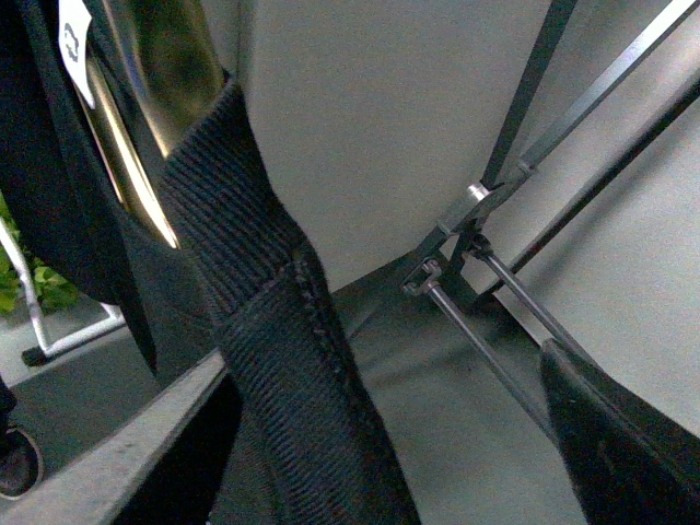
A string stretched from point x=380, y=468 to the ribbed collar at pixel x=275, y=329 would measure 2.8 cm.
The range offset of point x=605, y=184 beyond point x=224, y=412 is 89.7 cm.
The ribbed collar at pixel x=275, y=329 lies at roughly 6.9 cm from the camera.
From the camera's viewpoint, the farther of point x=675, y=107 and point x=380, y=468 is point x=675, y=107.
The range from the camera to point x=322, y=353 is 7.0 cm.
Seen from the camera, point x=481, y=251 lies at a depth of 86.7 cm.
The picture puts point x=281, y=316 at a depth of 6.9 cm.
